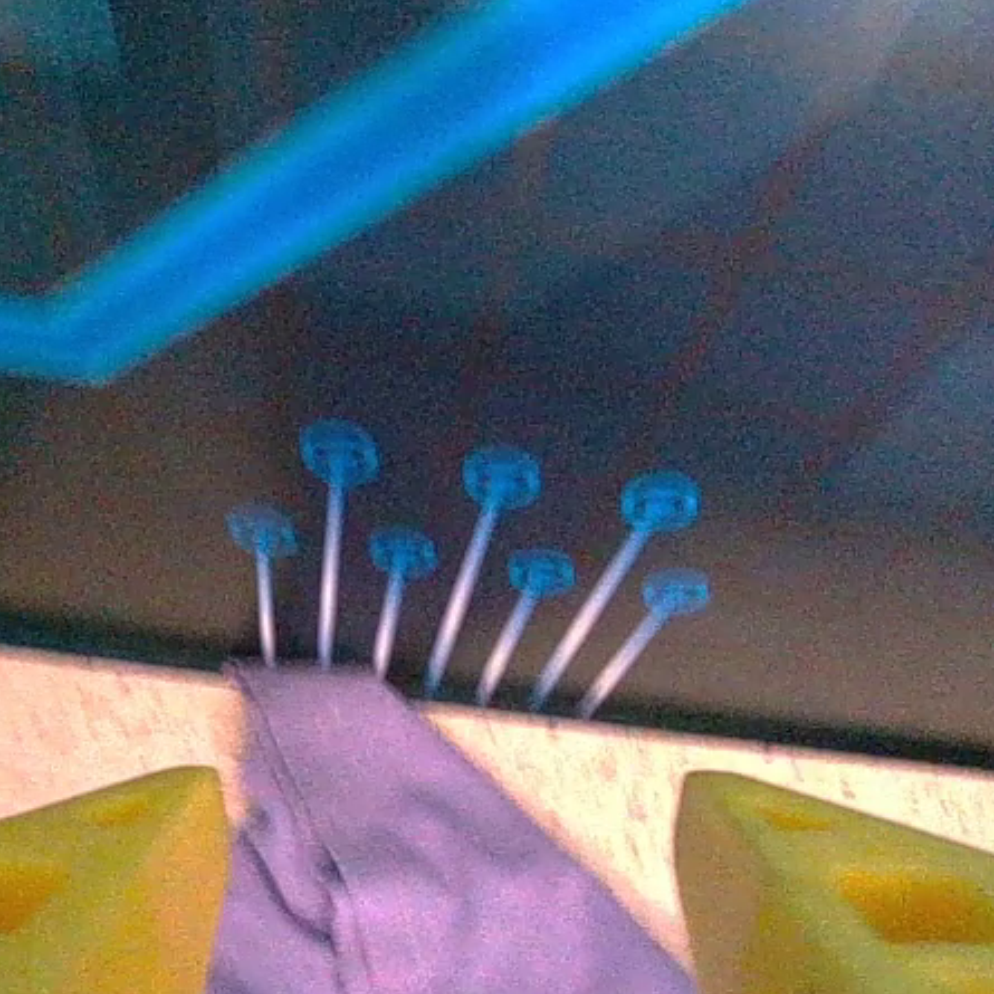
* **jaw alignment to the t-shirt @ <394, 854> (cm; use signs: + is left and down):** [+1.7, +14.6]
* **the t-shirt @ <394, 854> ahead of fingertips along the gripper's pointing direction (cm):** 11.9
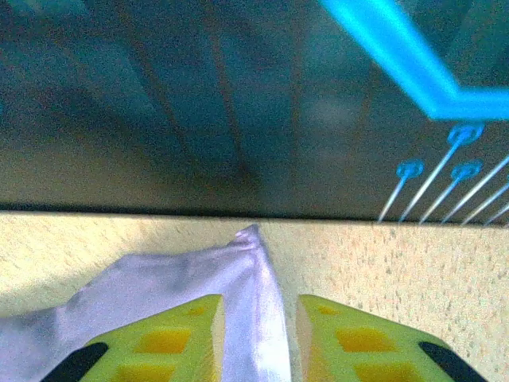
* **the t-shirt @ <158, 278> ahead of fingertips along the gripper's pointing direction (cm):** 14.7
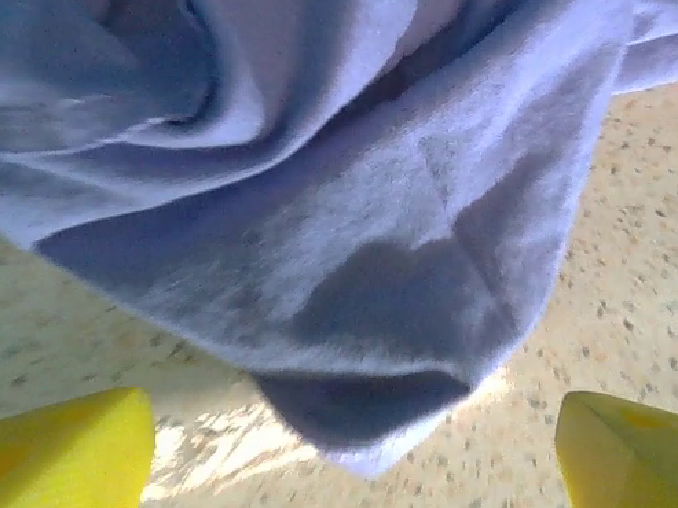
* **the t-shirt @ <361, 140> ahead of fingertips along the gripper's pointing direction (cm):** 3.4
